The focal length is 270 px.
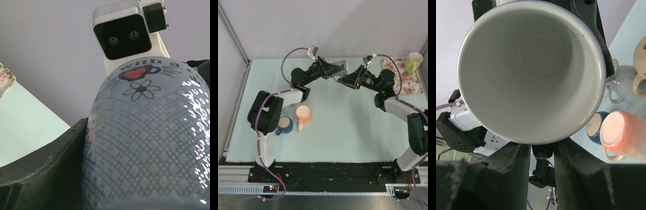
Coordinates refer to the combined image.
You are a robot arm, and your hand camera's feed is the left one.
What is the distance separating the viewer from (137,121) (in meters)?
0.097

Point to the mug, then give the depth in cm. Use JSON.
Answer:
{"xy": [153, 146], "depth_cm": 8.8}

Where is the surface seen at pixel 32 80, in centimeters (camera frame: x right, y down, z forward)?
(-18.3, -6.5, 74.1)

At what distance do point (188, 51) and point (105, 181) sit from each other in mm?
662

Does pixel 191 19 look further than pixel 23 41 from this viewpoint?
No

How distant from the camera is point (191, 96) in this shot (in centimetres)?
10.7

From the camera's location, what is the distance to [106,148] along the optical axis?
0.096 meters

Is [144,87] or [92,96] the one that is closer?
[144,87]

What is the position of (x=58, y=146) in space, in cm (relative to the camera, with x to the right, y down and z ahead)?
(-1.7, 1.6, 10.7)

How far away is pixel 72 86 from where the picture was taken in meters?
0.745

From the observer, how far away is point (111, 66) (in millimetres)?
238

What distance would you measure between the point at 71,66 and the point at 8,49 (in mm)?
151

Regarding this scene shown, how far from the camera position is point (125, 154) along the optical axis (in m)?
0.090

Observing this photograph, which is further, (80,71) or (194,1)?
(80,71)

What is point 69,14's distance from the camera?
665 mm

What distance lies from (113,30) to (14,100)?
463mm

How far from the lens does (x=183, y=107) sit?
0.328 ft

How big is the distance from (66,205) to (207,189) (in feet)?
0.158
